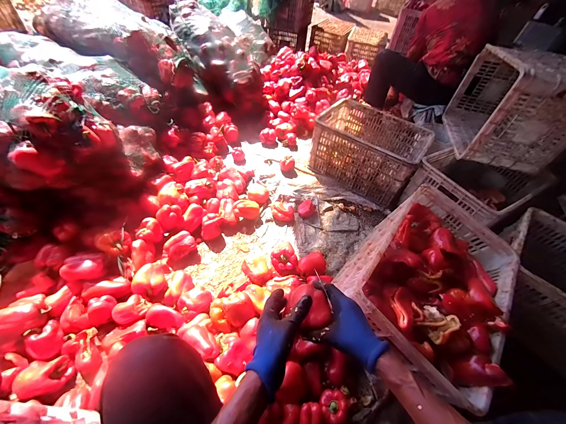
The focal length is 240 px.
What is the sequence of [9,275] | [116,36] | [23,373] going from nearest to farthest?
[23,373]
[9,275]
[116,36]

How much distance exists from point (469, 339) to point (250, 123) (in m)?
1.481

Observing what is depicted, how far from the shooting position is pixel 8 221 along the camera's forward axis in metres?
0.800

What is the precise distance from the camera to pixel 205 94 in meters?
1.381

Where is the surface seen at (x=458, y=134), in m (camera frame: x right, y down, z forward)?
(0.881, -0.388, 1.194)

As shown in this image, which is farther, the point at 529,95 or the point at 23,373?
the point at 529,95

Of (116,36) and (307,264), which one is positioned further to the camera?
(116,36)

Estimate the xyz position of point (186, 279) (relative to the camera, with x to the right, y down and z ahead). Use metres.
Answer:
(-0.338, 0.236, 0.833)

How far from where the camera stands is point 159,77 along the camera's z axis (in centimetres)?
116.2

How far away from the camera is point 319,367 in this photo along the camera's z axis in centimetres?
71.1

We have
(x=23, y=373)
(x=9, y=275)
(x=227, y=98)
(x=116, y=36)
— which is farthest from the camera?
(x=227, y=98)

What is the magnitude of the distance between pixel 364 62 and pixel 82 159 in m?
2.489

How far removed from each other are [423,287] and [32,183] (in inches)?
49.51

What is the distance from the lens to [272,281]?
2.823 ft

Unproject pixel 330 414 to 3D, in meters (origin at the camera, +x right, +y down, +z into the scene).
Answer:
(0.124, 0.527, 0.617)

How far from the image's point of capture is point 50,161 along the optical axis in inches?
29.37

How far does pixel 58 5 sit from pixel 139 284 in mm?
1367

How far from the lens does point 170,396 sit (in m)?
0.323

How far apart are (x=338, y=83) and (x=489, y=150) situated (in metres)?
1.397

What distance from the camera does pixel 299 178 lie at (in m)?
1.345

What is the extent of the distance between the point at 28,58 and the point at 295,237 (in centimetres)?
136.6

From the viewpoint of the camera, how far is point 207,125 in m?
1.380

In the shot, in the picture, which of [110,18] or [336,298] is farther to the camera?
[110,18]
